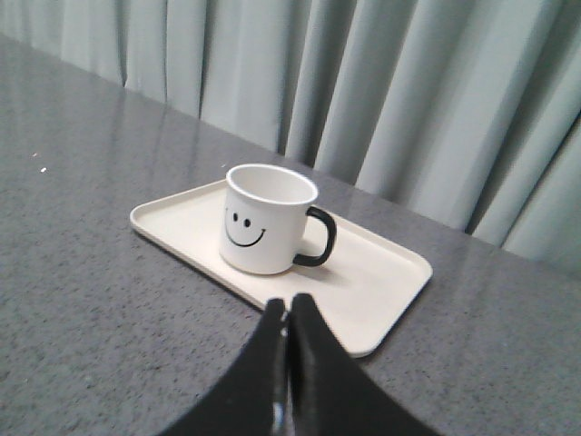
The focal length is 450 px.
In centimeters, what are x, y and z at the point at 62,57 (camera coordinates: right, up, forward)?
(-52.8, 35.1, 105.6)

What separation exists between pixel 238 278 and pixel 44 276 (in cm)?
17.0

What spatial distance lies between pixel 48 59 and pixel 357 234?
35.72 inches

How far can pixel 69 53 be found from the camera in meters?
1.041

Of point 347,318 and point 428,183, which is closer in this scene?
point 347,318

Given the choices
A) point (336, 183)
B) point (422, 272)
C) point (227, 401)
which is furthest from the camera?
point (336, 183)

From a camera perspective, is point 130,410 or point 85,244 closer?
point 130,410

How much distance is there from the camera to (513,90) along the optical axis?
577 mm

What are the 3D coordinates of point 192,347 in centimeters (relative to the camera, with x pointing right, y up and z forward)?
(-7.4, -11.0, 35.3)

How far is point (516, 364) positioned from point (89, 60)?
100.7cm

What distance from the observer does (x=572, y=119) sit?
21.85 inches

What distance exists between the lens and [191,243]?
18.86 inches

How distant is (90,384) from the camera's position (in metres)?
0.305

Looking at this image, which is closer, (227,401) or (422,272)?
(227,401)

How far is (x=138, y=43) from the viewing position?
0.902 m

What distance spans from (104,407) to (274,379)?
0.265m

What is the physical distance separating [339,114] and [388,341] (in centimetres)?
42.0

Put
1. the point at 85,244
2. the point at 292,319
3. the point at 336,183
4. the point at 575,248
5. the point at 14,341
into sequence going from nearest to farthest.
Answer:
the point at 292,319 → the point at 14,341 → the point at 85,244 → the point at 575,248 → the point at 336,183

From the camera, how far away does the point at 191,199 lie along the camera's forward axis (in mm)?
568

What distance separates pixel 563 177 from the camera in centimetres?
57.2

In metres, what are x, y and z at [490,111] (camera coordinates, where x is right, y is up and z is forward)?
(0.268, 0.127, 0.594)

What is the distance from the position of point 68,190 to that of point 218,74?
405 mm

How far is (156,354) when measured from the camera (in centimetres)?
34.0
